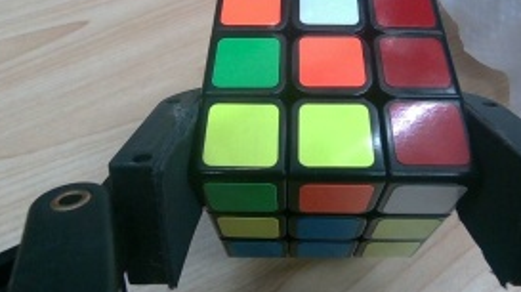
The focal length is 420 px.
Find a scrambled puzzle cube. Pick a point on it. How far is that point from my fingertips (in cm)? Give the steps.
Where the fingertips would meet: pixel (323, 134), depth ≈ 11.4 cm
Scrambled puzzle cube: pixel (331, 166), depth ≈ 7.2 cm
Ahead = object depth − fingertip depth = 7.2 − 11.4 = -4.2 cm
Right of the fingertips ≈ -0.2 cm
Down from the fingertips ≈ 0.3 cm
Total distance = √(ahead² + right² + down²) = √((-4.2)² + (-0.2)² + 0.3²) = 4.2 cm
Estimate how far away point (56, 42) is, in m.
0.186
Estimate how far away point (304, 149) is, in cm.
7.3
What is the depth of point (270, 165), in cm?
7.2
